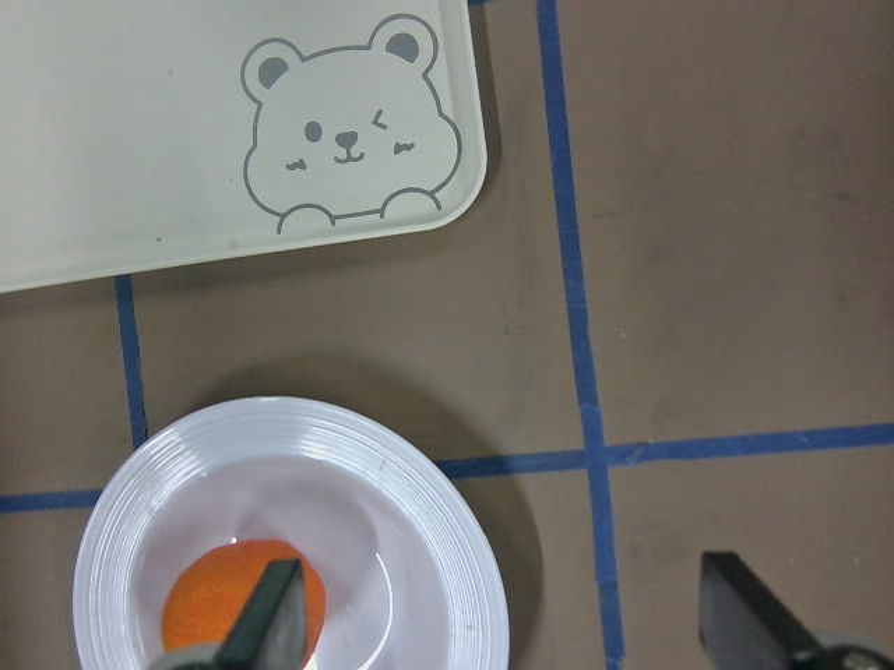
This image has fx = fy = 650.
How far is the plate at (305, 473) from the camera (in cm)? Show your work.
Actual span ≈ 20.5 cm
Edges: (84, 533), (482, 533)
Apparent span = 482 − 84 = 398 px
Depth = focal length × actual span ÷ apparent span = 650 × 20.5 ÷ 398 = 33.5 cm
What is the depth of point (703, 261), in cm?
31.5
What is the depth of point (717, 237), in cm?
31.4
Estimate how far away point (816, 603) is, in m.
0.31
